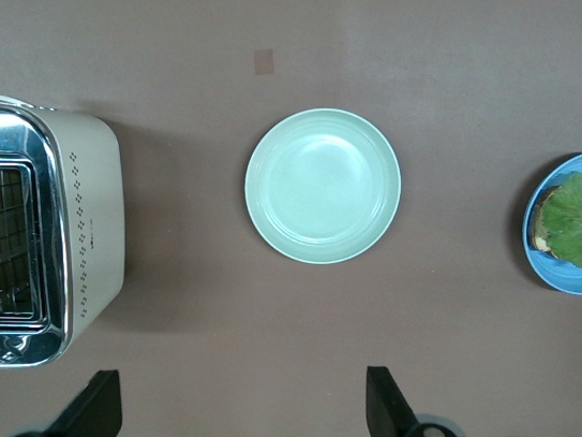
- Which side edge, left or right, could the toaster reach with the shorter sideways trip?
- left
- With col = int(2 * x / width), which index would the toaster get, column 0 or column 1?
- column 0
